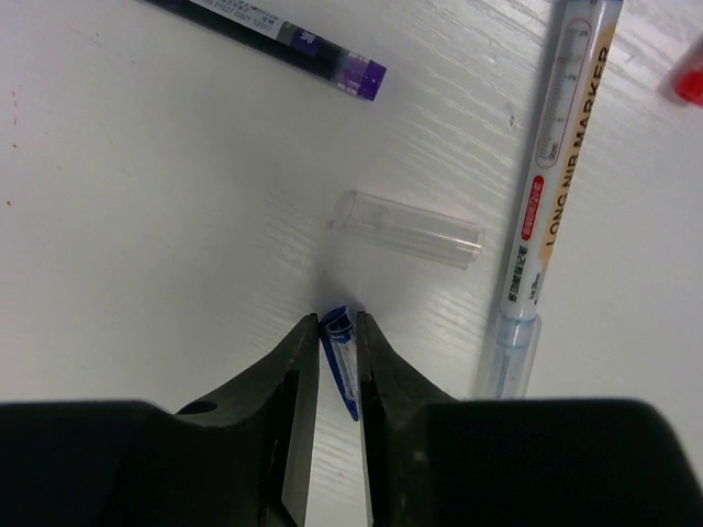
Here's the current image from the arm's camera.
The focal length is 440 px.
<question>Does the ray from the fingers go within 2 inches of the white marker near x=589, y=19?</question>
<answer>Nope</answer>
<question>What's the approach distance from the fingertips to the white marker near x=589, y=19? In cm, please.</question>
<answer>About 3.1 centimeters</answer>
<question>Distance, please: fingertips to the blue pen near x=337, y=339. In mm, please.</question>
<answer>About 6 millimeters</answer>
